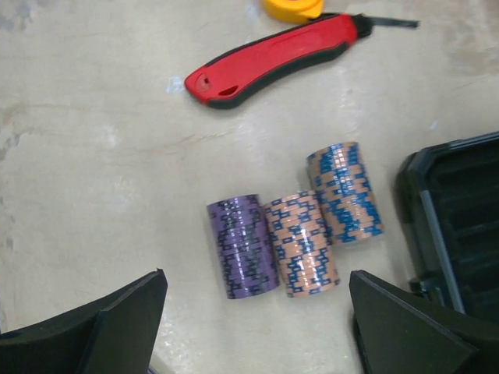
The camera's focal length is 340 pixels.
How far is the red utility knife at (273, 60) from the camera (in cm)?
28.4
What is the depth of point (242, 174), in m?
0.273
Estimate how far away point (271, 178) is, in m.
0.272
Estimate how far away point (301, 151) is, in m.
0.273
